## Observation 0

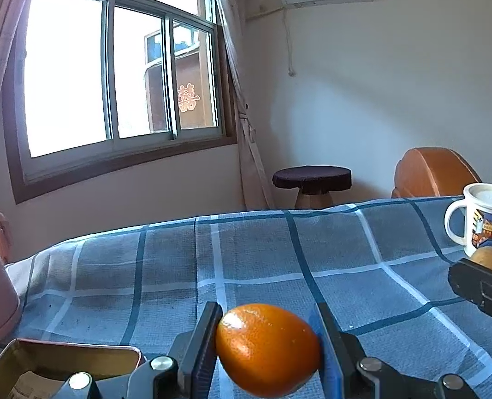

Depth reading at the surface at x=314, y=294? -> 11.4 inches
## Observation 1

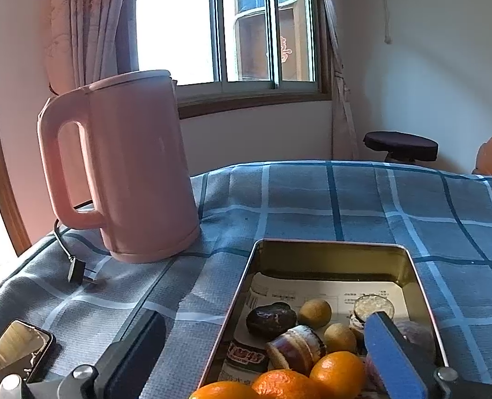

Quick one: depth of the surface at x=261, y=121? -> 65.8 inches
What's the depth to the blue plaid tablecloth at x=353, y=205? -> 15.6 inches
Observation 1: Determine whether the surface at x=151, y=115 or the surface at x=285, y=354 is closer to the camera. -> The surface at x=285, y=354
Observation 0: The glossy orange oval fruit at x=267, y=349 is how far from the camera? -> 3.2 inches
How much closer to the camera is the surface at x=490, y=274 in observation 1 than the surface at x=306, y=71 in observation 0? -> 82.5 inches
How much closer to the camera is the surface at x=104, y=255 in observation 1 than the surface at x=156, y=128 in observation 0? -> 54.6 inches
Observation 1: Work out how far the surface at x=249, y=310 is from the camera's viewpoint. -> 9.3 inches
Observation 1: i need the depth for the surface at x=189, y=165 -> 51.9 inches
